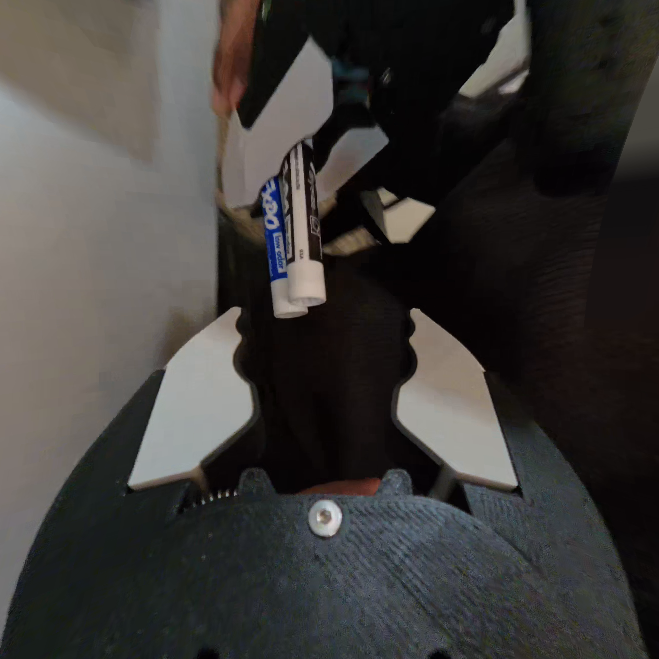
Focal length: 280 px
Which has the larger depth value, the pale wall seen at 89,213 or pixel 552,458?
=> the pale wall seen at 89,213
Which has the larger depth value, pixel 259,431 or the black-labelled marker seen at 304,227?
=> the black-labelled marker seen at 304,227
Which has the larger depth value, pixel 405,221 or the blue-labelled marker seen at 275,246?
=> pixel 405,221
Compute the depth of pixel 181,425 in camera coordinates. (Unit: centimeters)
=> roughly 7.1 cm
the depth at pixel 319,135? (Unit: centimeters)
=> roughly 14.8 cm
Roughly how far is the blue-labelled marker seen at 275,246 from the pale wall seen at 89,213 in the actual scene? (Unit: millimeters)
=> roughly 99 mm
